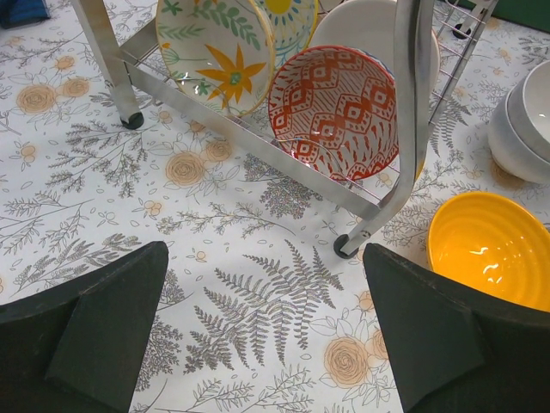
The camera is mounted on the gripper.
The gripper tips — how far from the yellow-dotted bowl seen at <487, 244>? Answer in inches. Just the number.
Answer: 11.2
Sideways distance, fingertips to the patterned bowl seen at <331, 101>? Answer in inches.
Answer: right 2.2
How far must the jaws travel forward to reach the level of the patterned bowl seen at <331, 101>? Answer in inches. Just the number.
Answer: 7.1
Tell me whether the floral bowl seen at <293, 17> is left or right of the end effector.
Answer: right
